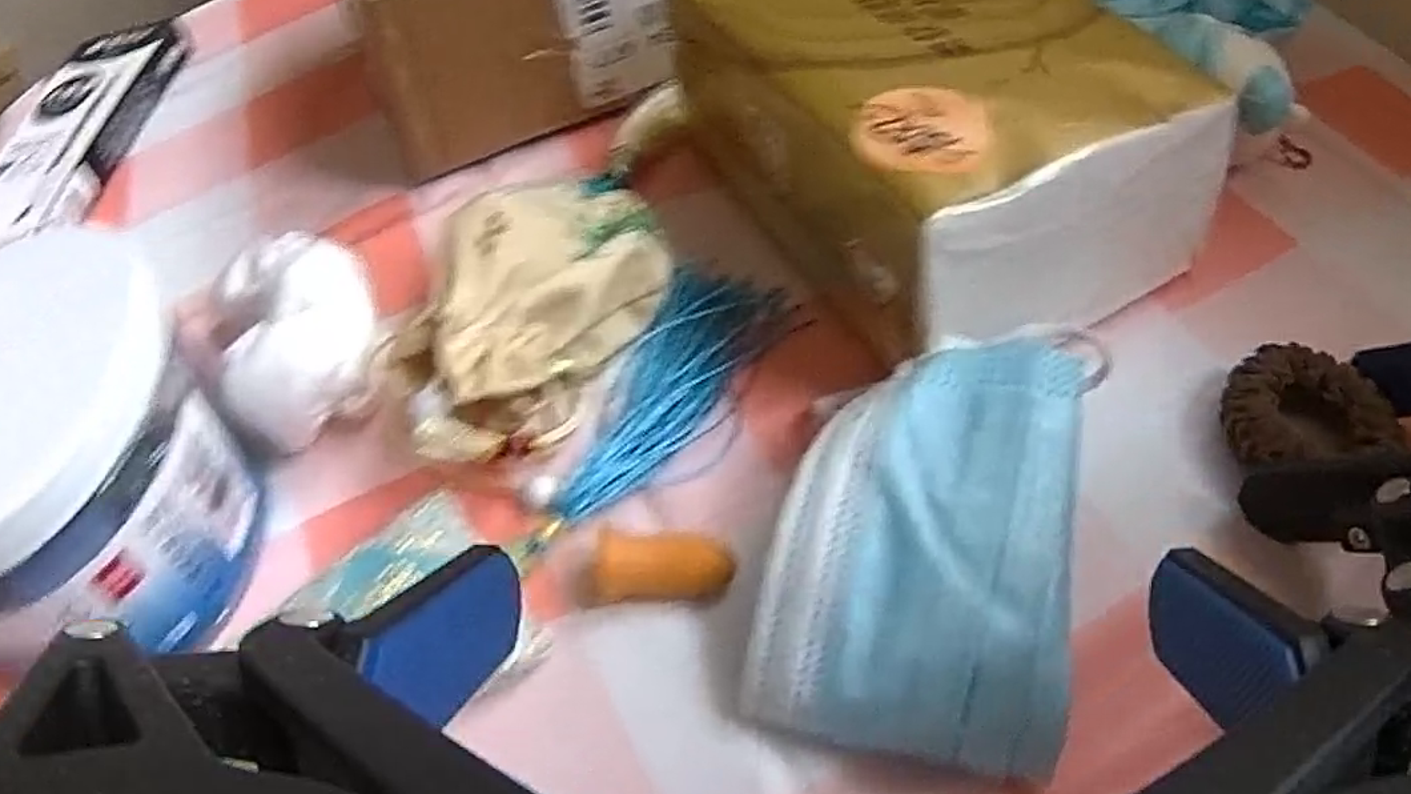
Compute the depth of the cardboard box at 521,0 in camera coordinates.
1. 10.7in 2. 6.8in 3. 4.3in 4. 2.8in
1. 10.7in
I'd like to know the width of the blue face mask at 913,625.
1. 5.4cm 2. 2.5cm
1. 5.4cm
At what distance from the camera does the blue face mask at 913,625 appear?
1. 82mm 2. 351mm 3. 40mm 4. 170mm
4. 170mm
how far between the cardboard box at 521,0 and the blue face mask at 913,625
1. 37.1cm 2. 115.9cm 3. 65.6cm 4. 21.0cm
4. 21.0cm
